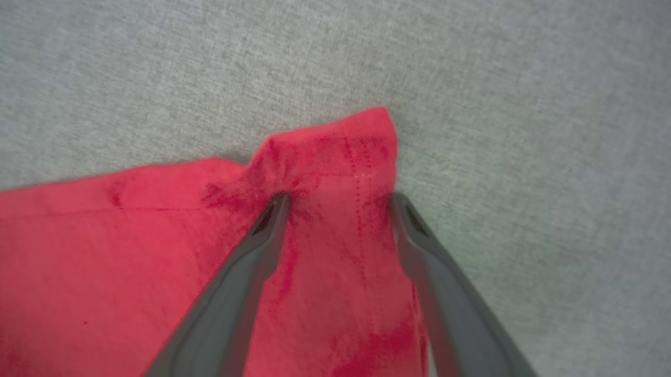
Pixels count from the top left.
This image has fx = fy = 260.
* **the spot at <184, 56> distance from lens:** 3 inches
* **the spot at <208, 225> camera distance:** 4 inches
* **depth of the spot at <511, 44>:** 4 inches
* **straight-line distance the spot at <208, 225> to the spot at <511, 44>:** 5 inches
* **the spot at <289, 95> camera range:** 4 inches
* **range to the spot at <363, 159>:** 4 inches
